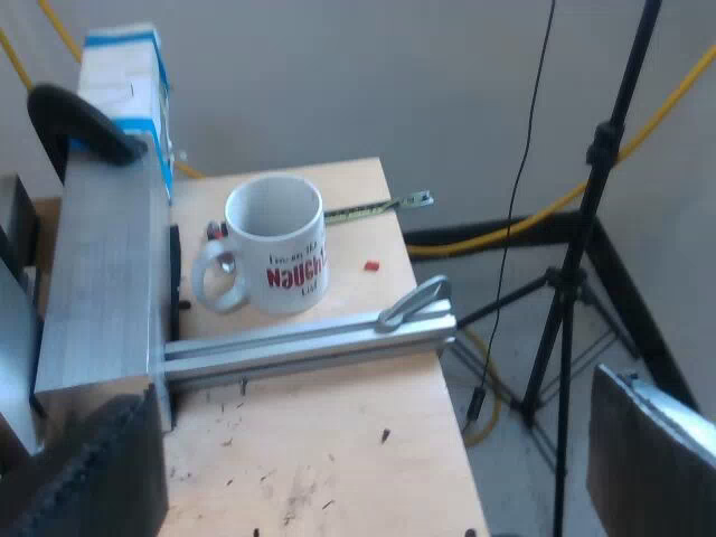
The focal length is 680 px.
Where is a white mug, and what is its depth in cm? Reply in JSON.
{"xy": [274, 241], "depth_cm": 53.7}
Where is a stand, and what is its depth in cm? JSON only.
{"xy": [567, 280], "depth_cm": 104.1}
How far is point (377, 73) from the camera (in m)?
1.17
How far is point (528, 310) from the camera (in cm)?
148.8
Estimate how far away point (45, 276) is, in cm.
57.5
